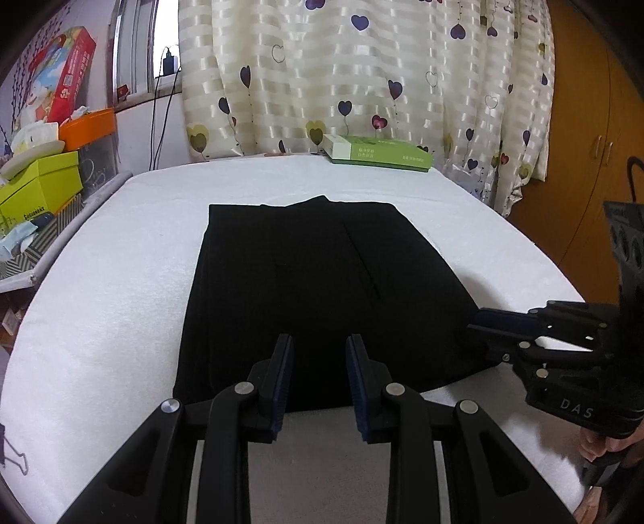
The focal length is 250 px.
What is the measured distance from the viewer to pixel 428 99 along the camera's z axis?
1.830ft

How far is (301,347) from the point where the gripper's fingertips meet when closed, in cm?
1.4

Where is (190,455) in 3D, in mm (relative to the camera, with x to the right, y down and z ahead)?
(-42, 59, 58)

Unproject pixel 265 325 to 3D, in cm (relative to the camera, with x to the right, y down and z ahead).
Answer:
(-3.2, 3.0, 14.6)

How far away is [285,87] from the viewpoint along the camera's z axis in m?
0.481

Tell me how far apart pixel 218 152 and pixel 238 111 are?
122 mm

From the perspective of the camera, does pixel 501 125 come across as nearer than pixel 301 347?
No

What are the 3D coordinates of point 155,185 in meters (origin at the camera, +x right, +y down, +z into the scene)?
(-0.306, -0.172, 0.370)

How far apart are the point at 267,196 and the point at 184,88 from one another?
386 mm

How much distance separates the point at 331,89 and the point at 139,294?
0.632 meters

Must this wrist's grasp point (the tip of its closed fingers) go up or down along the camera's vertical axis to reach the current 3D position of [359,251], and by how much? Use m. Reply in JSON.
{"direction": "up", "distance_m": 0.056}

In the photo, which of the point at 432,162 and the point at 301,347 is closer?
the point at 301,347

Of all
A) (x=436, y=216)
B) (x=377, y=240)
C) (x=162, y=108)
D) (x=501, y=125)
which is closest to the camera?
(x=377, y=240)

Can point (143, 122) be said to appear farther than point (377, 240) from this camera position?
Yes

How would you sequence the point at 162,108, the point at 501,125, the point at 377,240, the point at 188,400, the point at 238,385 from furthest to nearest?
the point at 501,125, the point at 162,108, the point at 377,240, the point at 188,400, the point at 238,385

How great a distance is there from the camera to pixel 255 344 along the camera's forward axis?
0.136 meters

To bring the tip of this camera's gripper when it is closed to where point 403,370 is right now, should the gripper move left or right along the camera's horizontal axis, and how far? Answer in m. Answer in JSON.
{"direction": "right", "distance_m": 0.052}

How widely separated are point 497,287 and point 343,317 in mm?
189

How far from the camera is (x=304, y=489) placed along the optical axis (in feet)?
0.300

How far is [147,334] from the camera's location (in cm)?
15.1

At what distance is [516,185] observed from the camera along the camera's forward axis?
0.686 metres

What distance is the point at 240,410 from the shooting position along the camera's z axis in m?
0.069

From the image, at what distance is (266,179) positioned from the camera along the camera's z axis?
386 millimetres

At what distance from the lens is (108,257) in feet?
0.693

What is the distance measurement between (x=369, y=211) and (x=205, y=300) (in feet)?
0.625

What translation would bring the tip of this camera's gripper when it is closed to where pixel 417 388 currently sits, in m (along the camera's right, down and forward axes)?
(0.062, 0.034, 0.003)
